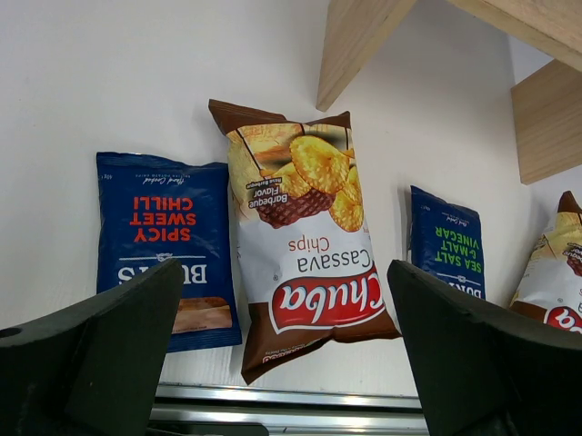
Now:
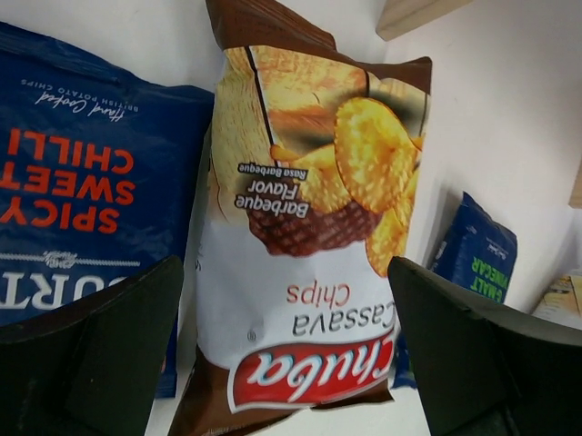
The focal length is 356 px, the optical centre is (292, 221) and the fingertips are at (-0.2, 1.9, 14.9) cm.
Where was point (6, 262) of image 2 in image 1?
[139, 261]
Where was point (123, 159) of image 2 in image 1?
[187, 202]
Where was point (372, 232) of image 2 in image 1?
[331, 204]
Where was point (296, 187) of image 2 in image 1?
[277, 187]
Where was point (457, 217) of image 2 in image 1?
[412, 203]
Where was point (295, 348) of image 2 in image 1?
[304, 280]
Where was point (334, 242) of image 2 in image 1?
[308, 212]
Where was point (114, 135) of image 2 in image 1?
[180, 191]
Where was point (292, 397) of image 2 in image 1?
[313, 319]
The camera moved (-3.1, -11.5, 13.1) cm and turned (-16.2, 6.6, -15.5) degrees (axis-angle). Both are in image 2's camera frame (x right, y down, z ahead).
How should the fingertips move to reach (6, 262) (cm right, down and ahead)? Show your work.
Same point in image 1: (139, 261)
Lens distortion: small
Corrected for the turn = (139, 261) rotated by (16.2, -6.6, 15.5) degrees = (92, 108)
Shift in y = 108 − 262 = -154 px
Pixels from centre = 108 − 221 = -113 px
Depth = (focal length × move down − pixels from centre × move ahead) ÷ shift = (356 × (-11.5) − (-113) × 13.1) ÷ (-154) = (-4094 − (-1480.3)) ÷ (-154) = -2613.7 ÷ (-154) = 17.0 cm
Right of the camera ≈ -13.9 cm
Down from the camera ≈ 2.0 cm
Offset = (right, down, depth) − fingertips = (-13.9, 2.0, 17.0) − (-0.2, 1.9, 14.9) = (-13.7, 0.1, 2.1) cm
Between the fingers? no
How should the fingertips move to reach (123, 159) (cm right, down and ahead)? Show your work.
Same point in image 1: (187, 202)
Lens distortion: small
Corrected for the turn = (187, 202) rotated by (16.2, -6.6, 15.5) degrees = (156, 57)
Shift in y = 57 − 159 = -102 px
Pixels from centre = 57 − 221 = -164 px
Depth = (focal length × move down − pixels from centre × move ahead) ÷ shift = (356 × (-11.5) − (-164) × 13.1) ÷ (-102) = (-4094 − (-2148.4)) ÷ (-102) = -1945.6 ÷ (-102) = 19.1 cm
Right of the camera = (x − centre x) × depth ÷ focal length = (123 − 292) × 19.1 ÷ 356 = -9.1 cm
Down from the camera = (y − centre y) × depth ÷ focal length = (159 − 221) × 19.1 ÷ 356 = -3.3 cm
Offset = (right, down, depth) − fingertips = (-9.1, -3.3, 19.1) − (-0.2, 1.9, 14.9) = (-8.9, -5.2, 4.2) cm
Between the fingers? no
